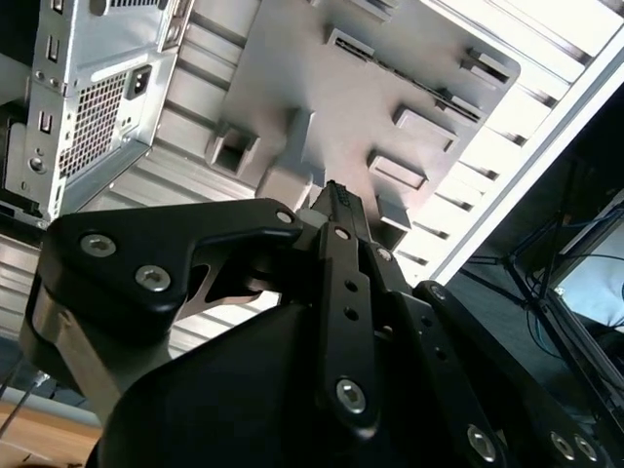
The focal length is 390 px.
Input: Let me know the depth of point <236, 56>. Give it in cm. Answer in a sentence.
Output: The depth of point <236, 56> is 33.1 cm.
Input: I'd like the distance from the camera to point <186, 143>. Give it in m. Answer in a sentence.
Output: The distance from the camera to point <186, 143> is 0.374 m.
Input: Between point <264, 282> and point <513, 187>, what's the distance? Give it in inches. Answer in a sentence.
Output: Point <513, 187> lies at a distance from point <264, 282> of about 13.9 in.
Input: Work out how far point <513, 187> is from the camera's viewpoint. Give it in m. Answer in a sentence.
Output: The distance from the camera to point <513, 187> is 0.385 m.
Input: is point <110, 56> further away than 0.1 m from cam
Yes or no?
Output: yes
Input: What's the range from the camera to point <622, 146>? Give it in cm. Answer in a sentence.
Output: Point <622, 146> lies at roughly 112.1 cm from the camera.
